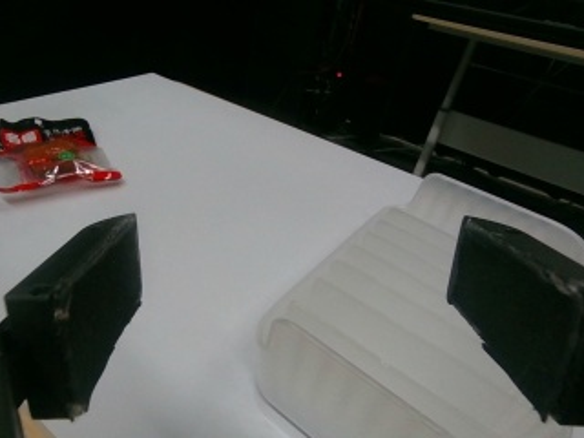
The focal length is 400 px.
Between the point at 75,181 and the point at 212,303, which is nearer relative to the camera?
the point at 212,303

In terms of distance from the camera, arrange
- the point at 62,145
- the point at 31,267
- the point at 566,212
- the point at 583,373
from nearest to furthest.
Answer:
the point at 583,373 → the point at 31,267 → the point at 62,145 → the point at 566,212

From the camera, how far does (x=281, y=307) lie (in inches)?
9.73

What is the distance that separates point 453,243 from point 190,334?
0.23m

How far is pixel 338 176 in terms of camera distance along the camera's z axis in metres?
0.52

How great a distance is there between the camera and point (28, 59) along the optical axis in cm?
71.4

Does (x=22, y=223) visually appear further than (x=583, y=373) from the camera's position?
Yes

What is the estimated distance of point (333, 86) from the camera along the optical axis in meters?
2.06

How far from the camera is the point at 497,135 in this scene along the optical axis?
1637 mm

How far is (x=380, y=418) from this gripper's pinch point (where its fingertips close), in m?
0.12

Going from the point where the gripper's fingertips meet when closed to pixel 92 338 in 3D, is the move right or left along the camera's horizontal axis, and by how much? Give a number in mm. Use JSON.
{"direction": "left", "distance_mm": 34}

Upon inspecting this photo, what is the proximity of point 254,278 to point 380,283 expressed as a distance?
110 mm

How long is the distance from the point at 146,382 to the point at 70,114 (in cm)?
44.3

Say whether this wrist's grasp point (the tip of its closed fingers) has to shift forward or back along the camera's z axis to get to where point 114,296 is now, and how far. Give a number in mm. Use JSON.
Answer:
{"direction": "back", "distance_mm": 35}

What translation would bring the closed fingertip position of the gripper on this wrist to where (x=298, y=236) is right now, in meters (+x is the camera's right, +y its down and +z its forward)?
(0.007, 0.011, 0.288)

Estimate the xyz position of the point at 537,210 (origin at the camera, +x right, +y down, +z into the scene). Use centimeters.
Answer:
(113.0, -3.8, 194.3)

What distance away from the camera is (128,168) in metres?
0.45

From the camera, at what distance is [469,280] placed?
0.307 feet

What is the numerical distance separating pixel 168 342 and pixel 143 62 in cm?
92.2

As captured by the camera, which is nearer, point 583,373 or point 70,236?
point 583,373

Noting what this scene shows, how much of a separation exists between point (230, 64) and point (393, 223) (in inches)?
48.69

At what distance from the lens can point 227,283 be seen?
330 millimetres

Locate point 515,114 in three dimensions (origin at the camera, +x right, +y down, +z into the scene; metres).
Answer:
(0.952, -0.451, 1.788)

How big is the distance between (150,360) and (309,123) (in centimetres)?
186.7

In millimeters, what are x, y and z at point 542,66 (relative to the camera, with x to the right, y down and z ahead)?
(1007, -616, 1692)

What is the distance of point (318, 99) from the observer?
1985mm

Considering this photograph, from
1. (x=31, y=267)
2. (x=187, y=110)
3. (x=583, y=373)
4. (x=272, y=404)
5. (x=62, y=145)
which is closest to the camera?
(x=583, y=373)
